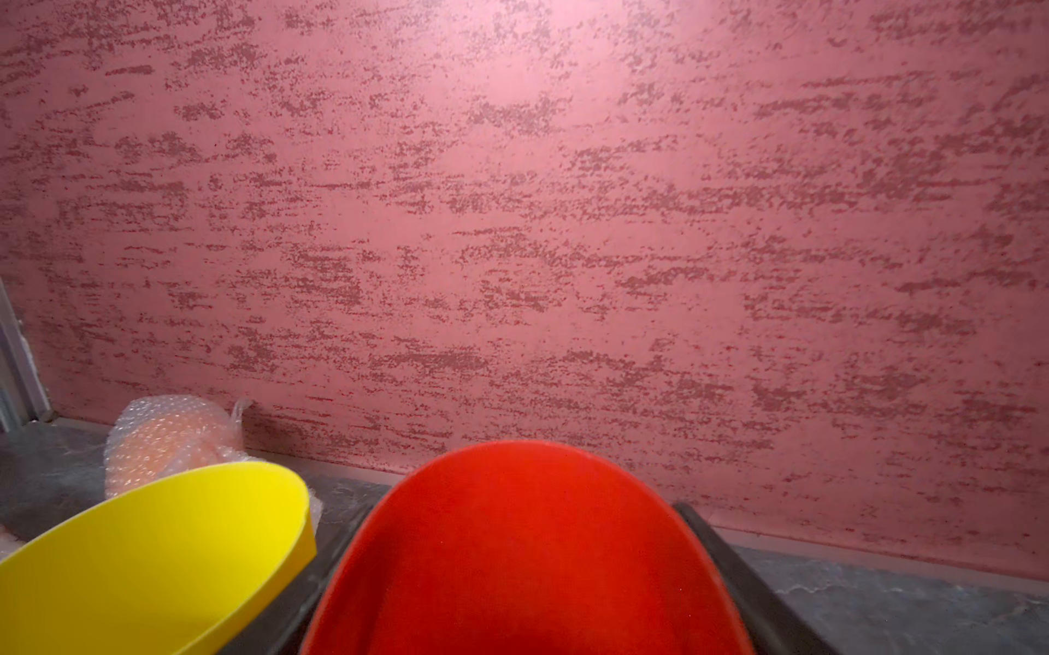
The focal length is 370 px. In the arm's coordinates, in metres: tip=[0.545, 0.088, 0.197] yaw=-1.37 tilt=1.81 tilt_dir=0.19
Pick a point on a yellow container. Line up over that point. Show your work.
Yellow container: pixel (161, 569)
Spot straight below the gripper: (520, 530)
Gap right in the picture ≈ -0.134 m
Gap up in the picture ≈ 0.030 m (measured parallel to the ground, though from here the point appears below the landing spot)
Picture right, in the arm's axes = (cos(yaw), sin(yaw)) = (cos(-1.37), sin(-1.37)) = (0.199, -0.980)
Picture up, in the arm's axes = (-sin(yaw), cos(yaw)) = (0.980, 0.199)
Move = gap right × picture right + gap up × picture up = -0.134 × (0.199, -0.980) + 0.030 × (0.980, 0.199) = (0.003, 0.137) m
Goal = tip + move = (0.545, 0.088) + (0.003, 0.137) = (0.548, 0.225) m
Distance to move = √(0.003² + 0.137²) = 0.137 m
Lined up before the move (within 0.02 m)? 0.137 ≥ 0.02, so no
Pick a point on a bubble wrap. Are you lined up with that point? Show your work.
Bubble wrap: pixel (172, 433)
Spot straight below the gripper: (520, 530)
Gap right in the picture ≈ -0.297 m
Gap up in the picture ≈ 0.200 m
Picture right, in the arm's axes = (cos(yaw), sin(yaw)) = (cos(-1.37), sin(-1.37)) = (0.199, -0.980)
Picture up, in the arm's axes = (-sin(yaw), cos(yaw)) = (0.980, 0.199)
Move = gap right × picture right + gap up × picture up = -0.297 × (0.199, -0.980) + 0.200 × (0.980, 0.199) = (0.137, 0.331) m
Goal = tip + move = (0.545, 0.088) + (0.137, 0.331) = (0.682, 0.419) m
Distance to move = √(0.137² + 0.331²) = 0.358 m
Lined up (within 0.02 m)? 0.358 ≥ 0.02, so no
